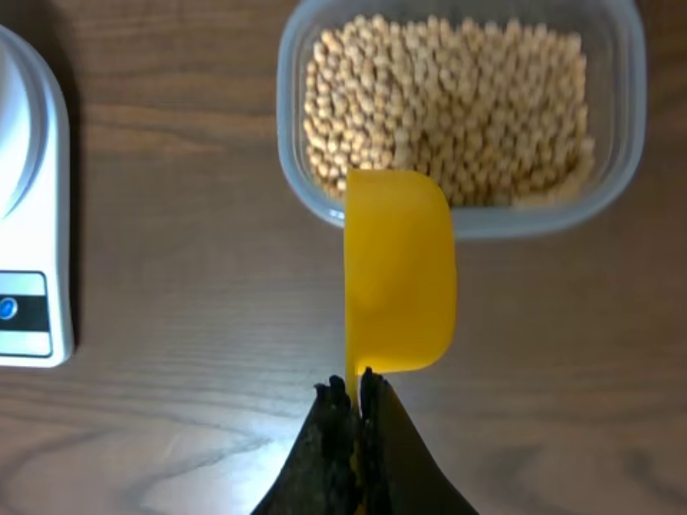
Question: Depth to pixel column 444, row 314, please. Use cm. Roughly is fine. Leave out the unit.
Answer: 11

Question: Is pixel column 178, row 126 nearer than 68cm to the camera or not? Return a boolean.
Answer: True

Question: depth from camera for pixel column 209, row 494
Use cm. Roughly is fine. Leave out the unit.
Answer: 29

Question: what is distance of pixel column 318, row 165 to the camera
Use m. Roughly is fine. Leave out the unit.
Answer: 0.22

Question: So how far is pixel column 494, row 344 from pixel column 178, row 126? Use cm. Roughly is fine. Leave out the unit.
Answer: 24

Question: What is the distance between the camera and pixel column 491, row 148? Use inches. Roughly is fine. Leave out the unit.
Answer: 9

